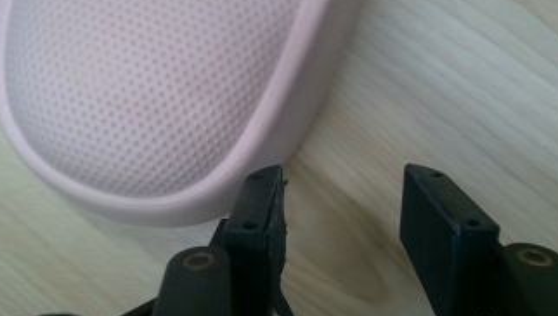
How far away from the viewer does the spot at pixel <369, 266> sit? Roughly 115 millimeters.
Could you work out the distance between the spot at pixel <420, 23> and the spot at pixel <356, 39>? It comes to 21 millimeters.
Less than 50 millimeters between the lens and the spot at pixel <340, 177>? No
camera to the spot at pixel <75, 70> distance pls It's about 105 millimeters away.
